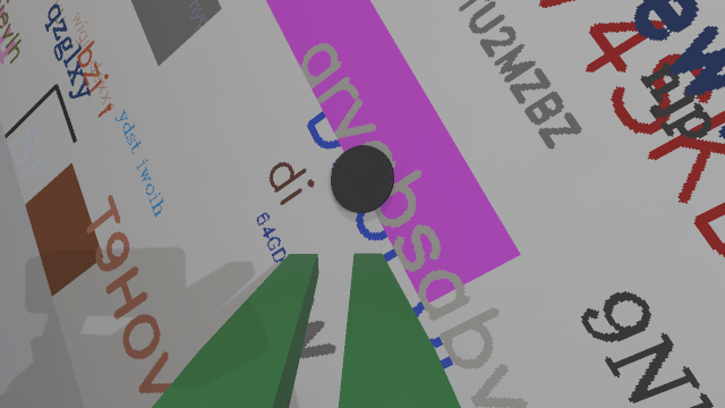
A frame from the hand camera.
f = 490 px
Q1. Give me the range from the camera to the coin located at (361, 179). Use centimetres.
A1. 17.6 centimeters

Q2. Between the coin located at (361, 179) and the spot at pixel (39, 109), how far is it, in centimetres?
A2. 19.7 centimeters

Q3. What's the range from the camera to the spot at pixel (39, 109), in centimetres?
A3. 26.2 centimeters

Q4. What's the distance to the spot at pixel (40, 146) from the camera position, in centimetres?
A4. 25.9 centimeters

